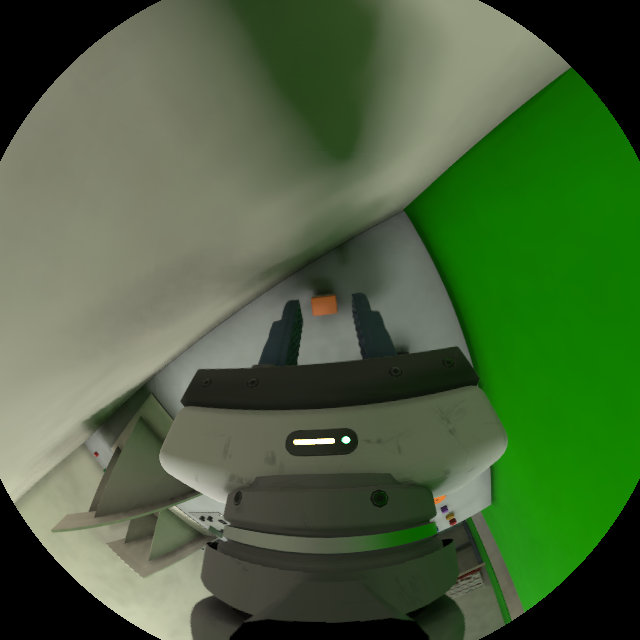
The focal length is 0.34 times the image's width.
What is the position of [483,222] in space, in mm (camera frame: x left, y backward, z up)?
(-102, -98, 61)

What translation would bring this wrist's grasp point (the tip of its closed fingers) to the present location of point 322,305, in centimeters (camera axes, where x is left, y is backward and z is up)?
(0.3, -2.3, 0.3)

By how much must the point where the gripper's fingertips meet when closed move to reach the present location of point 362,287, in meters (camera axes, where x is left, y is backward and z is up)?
(-0.036, -0.038, 0.022)

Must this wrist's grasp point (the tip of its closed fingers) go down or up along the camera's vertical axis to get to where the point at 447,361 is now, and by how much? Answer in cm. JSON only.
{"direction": "down", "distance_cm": 2.4}

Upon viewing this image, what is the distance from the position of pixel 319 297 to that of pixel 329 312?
16mm

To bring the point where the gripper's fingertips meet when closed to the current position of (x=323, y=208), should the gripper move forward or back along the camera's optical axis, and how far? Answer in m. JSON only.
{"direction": "back", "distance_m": 0.086}

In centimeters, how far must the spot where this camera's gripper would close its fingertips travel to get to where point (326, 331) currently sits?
5.3

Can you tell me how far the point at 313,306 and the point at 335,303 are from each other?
0.76 inches

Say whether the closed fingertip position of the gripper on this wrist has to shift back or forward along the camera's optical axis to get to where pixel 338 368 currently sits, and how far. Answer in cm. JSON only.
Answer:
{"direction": "back", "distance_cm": 8.9}

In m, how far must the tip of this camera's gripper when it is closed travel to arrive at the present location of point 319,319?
0.048

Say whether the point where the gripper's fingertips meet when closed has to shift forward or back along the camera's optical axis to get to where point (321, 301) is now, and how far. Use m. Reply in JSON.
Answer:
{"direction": "forward", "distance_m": 0.023}

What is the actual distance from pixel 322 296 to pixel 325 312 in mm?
14

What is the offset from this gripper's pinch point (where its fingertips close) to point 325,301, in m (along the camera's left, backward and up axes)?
(0.000, -0.023, 0.007)

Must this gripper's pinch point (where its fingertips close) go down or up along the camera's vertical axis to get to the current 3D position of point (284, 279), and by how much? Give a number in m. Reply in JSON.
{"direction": "up", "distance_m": 0.030}

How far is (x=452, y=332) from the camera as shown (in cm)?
20.4

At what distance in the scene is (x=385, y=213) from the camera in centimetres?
16.6

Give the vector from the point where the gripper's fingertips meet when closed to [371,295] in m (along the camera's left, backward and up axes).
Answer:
(-0.044, -0.039, 0.014)

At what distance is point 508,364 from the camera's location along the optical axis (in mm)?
138

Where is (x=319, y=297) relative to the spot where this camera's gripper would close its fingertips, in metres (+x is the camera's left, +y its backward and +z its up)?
(0.005, -0.022, 0.010)

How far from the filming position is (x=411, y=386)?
0.062 metres
